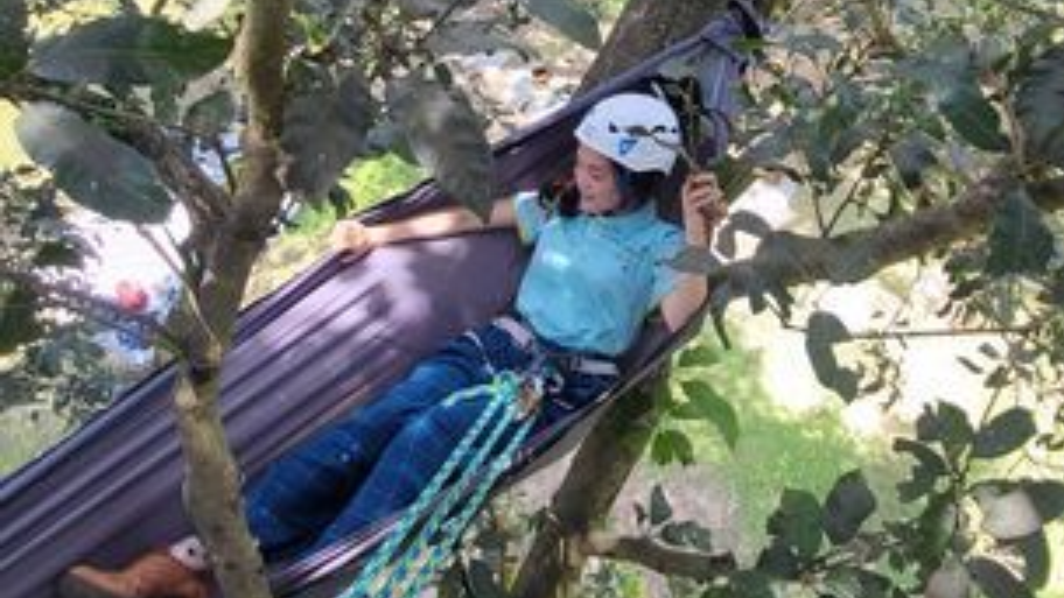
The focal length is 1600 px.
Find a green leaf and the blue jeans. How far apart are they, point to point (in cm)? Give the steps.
Green leaf: at (127, 54), depth ≈ 160.3 cm
Blue jeans: at (393, 445), depth ≈ 308.7 cm
Gap across the image ≈ 64.1 cm
Depth gap = 308.7 - 160.3 = 148.4 cm
Straight-line distance = sqrt(gap across the image^2 + depth gap^2) = sqrt(64.1^2 + 148.4^2) = 161.7 cm
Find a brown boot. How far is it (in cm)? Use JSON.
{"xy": [134, 589], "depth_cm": 279.2}
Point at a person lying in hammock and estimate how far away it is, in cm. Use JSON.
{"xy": [453, 382], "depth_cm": 324.8}
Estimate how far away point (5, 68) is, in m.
1.578
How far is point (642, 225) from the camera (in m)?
3.414
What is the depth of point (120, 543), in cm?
289.4
